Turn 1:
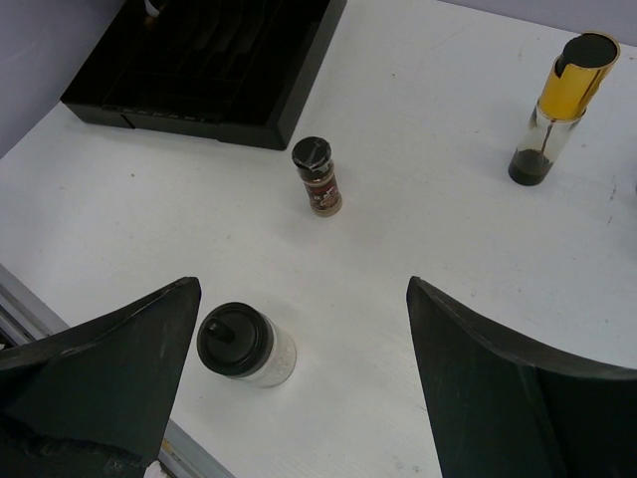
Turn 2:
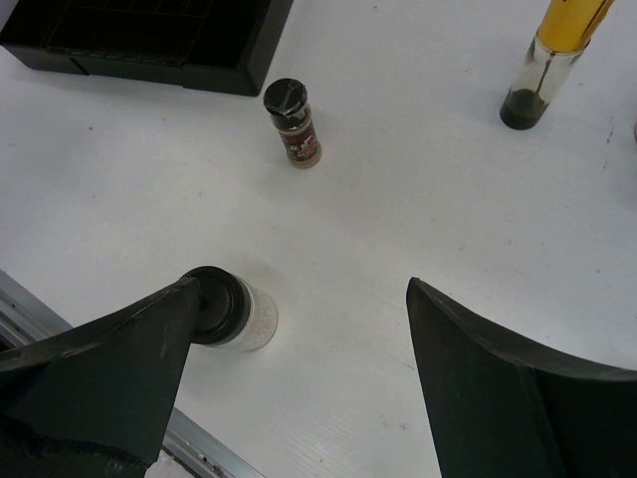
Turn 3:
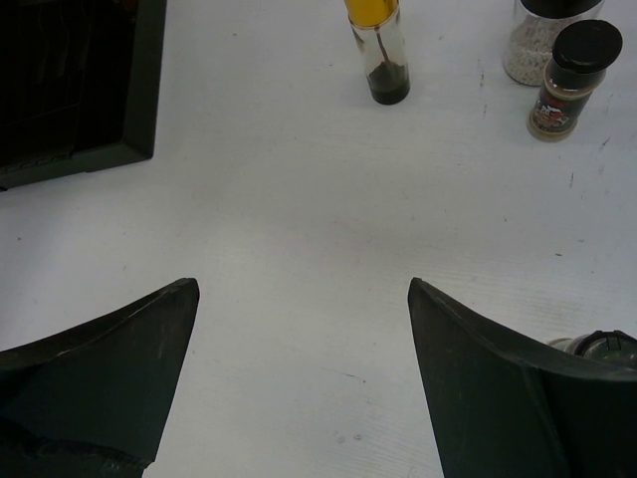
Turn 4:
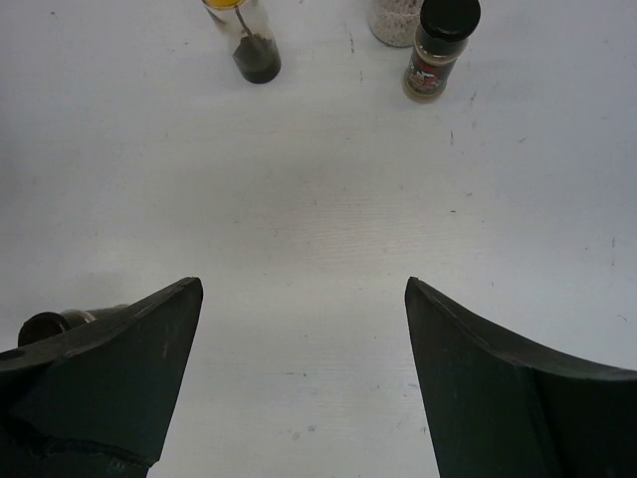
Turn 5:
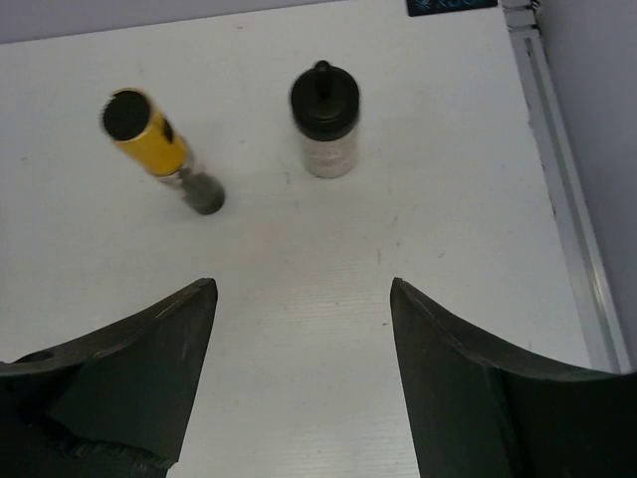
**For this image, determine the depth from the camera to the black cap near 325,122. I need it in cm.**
About 33 cm

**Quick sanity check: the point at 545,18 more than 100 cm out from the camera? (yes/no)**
No

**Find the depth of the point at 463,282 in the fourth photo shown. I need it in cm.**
About 35 cm

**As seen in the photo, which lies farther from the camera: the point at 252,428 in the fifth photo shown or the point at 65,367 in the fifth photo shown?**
The point at 252,428 in the fifth photo shown

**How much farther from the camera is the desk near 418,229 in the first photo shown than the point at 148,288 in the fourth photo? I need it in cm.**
8 cm

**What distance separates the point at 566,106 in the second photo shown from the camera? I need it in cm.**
About 42 cm

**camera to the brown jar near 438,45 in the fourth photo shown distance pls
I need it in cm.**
About 28 cm

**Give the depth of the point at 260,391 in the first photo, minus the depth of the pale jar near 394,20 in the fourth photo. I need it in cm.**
7 cm

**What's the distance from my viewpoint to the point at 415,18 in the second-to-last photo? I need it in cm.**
About 34 cm

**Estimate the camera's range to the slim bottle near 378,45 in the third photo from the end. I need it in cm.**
About 34 cm

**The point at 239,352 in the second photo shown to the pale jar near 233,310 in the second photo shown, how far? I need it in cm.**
About 11 cm

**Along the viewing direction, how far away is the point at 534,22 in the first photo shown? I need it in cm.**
About 55 cm

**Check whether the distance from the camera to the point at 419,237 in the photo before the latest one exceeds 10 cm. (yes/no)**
Yes

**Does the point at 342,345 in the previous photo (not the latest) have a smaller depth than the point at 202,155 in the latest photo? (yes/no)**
Yes

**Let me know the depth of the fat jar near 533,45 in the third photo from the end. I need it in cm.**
About 33 cm

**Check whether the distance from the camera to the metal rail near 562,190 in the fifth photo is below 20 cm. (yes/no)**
No

